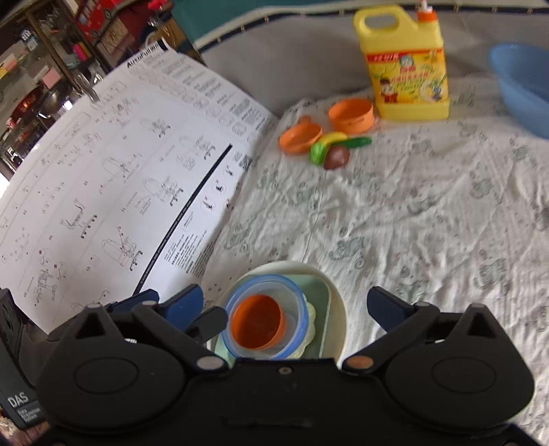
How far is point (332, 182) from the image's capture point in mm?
403

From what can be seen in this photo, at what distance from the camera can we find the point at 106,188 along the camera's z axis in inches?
16.73

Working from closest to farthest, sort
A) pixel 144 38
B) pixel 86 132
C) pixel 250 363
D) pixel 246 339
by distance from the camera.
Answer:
1. pixel 250 363
2. pixel 246 339
3. pixel 86 132
4. pixel 144 38

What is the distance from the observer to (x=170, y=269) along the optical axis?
0.439 m

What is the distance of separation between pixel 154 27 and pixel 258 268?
0.881m

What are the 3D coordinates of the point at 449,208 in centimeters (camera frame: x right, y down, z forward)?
(22.3, -2.5, 29.2)

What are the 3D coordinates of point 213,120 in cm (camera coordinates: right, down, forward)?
(-17.8, -26.9, 58.8)

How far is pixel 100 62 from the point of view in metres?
1.158

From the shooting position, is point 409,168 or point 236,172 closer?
point 409,168

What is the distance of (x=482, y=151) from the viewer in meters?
0.309

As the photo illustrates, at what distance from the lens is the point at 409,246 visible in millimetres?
290

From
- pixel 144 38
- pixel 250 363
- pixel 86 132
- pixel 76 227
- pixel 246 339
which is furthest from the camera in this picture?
pixel 144 38

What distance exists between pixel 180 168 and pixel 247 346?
15.87 inches

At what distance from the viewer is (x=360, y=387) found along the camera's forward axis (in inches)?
1.87

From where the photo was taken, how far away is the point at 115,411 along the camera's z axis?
33 mm

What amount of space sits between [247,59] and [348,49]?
28.6 centimetres

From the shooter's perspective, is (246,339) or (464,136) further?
(464,136)

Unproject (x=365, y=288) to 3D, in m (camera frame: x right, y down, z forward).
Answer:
(0.097, 0.073, 0.285)

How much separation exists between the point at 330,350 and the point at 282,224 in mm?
219

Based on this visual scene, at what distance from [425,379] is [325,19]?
2.137ft

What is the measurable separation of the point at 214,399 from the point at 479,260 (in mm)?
311

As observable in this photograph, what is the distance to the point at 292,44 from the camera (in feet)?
1.694

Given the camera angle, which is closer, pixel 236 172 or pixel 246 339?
pixel 246 339
